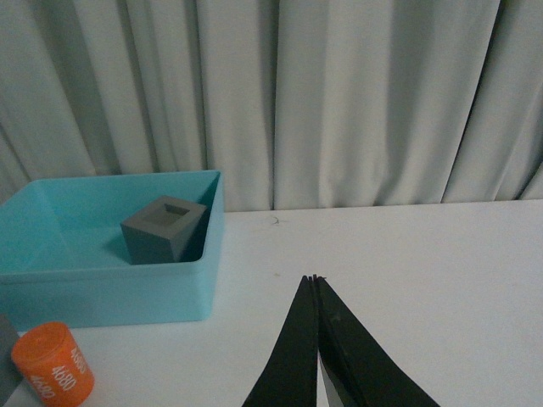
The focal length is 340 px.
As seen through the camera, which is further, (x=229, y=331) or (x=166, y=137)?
(x=166, y=137)

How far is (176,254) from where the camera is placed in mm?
454

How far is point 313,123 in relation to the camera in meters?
0.534

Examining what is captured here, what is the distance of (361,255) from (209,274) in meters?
0.246

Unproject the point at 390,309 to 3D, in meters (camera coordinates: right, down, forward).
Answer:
(0.153, 0.133, 0.437)

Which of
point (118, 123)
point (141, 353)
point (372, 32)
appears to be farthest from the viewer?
point (118, 123)

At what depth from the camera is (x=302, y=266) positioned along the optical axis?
511mm

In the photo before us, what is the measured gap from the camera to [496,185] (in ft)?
2.053

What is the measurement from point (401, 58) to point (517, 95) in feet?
0.625

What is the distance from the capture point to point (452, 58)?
484 millimetres

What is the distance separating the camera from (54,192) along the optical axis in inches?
22.58

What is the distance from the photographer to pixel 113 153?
23.25 inches

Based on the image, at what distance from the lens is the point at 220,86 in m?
0.510

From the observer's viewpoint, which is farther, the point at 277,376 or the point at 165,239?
the point at 165,239

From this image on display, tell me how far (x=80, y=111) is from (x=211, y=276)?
0.361 m

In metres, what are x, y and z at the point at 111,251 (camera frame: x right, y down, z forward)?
(-0.265, 0.072, 0.553)

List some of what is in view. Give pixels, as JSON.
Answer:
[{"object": "box", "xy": [111, 292]}]

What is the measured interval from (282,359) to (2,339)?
400mm
